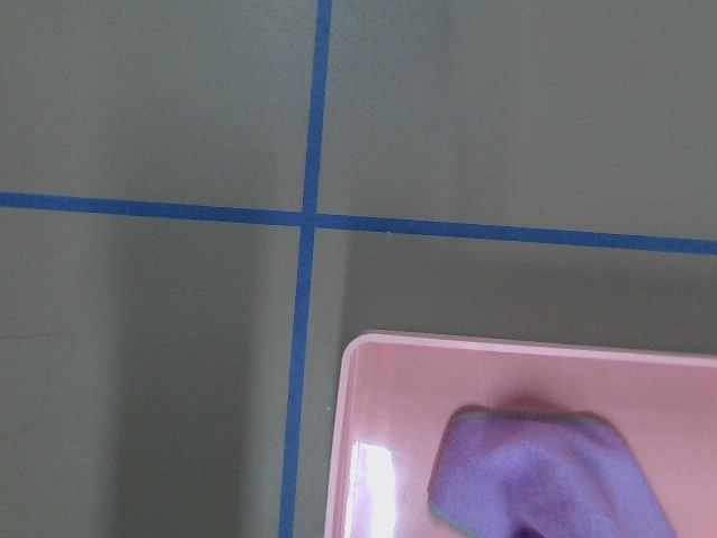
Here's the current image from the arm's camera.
**Question:** Guess how far the spot at pixel <490, 376> is from the lens. Measure in mm. No need to be exact.
**Answer:** approximately 366 mm

**Question:** Guess how far the spot at pixel <399, 417> is from the lens. Measure in mm. No need to be exact.
**Answer:** approximately 363 mm

**Question:** what depth is the spot at pixel <391, 310> at
Measure in mm. No need to be exact.
**Answer:** approximately 365 mm

